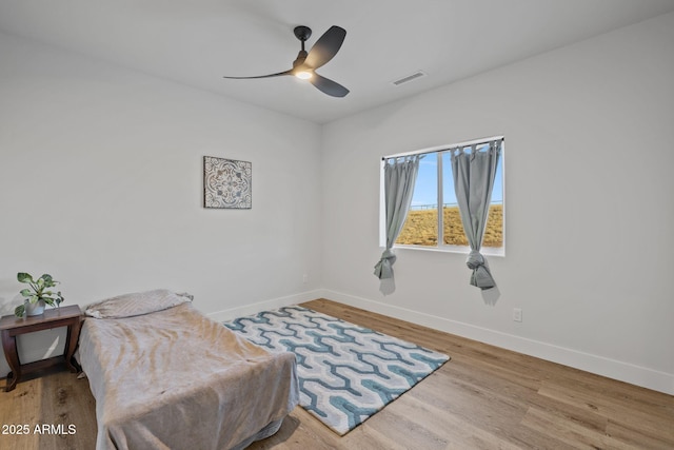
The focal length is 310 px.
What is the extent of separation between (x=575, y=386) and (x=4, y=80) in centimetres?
497

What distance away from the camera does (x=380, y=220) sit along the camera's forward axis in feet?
13.4

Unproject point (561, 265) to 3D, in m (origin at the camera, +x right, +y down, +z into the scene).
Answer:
(1.94, 0.35, 2.70)

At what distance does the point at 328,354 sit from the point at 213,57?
2.88 m

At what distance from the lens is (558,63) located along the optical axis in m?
2.68

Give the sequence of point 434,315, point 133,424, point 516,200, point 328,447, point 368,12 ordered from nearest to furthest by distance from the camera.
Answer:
1. point 133,424
2. point 328,447
3. point 368,12
4. point 516,200
5. point 434,315

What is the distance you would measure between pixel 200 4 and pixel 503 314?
11.8 feet

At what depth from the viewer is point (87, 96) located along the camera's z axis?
2816mm

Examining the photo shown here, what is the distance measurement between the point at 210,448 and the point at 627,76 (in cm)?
370

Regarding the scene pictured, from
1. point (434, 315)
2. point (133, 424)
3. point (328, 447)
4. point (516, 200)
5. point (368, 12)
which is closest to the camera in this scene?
point (133, 424)

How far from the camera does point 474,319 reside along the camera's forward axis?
323 cm

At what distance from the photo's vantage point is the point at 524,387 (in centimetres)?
232

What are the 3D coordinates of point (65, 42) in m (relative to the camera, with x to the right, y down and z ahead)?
(-2.26, -1.52, 2.60)

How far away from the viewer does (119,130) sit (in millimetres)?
2982

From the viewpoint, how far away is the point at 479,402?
7.01 ft

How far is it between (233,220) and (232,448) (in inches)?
103

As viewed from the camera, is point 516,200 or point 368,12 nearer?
point 368,12

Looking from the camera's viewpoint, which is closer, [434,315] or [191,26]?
[191,26]

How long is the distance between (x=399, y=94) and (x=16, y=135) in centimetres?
358

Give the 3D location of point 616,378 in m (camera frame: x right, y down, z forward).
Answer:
(2.18, 1.20, 2.44)

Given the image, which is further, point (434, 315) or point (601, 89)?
point (434, 315)

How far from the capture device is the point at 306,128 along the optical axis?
462cm

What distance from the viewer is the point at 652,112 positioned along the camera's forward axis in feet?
7.54
